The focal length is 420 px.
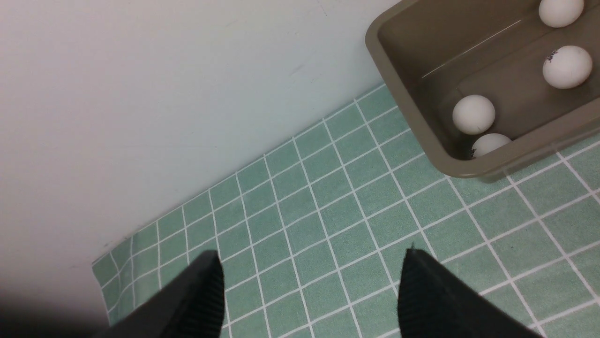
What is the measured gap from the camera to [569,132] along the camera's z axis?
311 mm

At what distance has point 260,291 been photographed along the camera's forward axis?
485mm

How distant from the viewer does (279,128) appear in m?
0.553

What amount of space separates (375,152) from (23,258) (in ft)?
1.740

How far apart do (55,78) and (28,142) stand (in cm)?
9.7

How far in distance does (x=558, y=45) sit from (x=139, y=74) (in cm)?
44.0

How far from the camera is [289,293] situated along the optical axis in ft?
1.526

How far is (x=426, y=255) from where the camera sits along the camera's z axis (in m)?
0.111

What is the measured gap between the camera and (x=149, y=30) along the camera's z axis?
40.2cm

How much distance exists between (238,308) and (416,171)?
253mm

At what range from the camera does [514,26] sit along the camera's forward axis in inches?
18.80

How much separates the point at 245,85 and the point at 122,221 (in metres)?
0.291

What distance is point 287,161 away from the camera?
1.835 feet

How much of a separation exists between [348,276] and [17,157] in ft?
1.284

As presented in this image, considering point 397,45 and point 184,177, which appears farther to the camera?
point 184,177

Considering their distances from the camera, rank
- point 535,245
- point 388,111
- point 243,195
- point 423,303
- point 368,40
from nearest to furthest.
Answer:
point 423,303 < point 535,245 < point 368,40 < point 388,111 < point 243,195

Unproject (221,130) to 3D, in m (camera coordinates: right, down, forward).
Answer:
(-0.100, -0.055, 0.528)

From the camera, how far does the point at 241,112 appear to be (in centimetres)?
51.3

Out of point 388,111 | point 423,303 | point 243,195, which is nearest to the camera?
point 423,303

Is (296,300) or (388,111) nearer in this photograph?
(296,300)

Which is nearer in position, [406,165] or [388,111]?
[406,165]

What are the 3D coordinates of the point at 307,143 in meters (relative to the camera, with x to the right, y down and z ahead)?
(0.007, -0.041, 0.557)

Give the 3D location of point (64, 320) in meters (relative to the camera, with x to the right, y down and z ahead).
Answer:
(-0.441, 0.271, 0.789)
